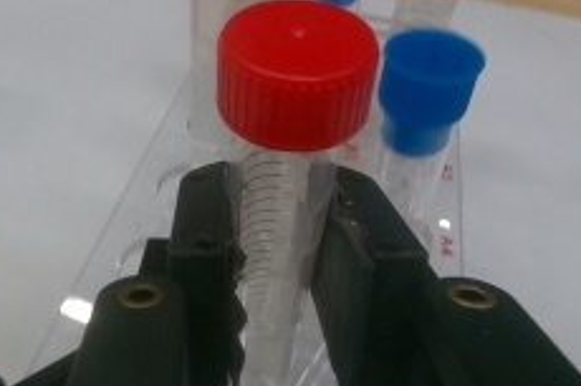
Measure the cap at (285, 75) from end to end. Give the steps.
Real span ≈ 1.6 cm
Edges: (218, 75), (372, 75)
Apparent span = 372 - 218 = 154 px
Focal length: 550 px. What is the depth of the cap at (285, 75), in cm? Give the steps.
Depth = focal length × real span / apparent span = 550 × 1.6 / 154 = 5.7 cm
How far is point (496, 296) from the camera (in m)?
0.069
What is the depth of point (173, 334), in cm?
6.3
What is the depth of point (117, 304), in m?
0.069
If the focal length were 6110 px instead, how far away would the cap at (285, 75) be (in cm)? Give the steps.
Depth = focal length × real span / apparent span = 6110 × 1.6 / 154 = 63.5 cm
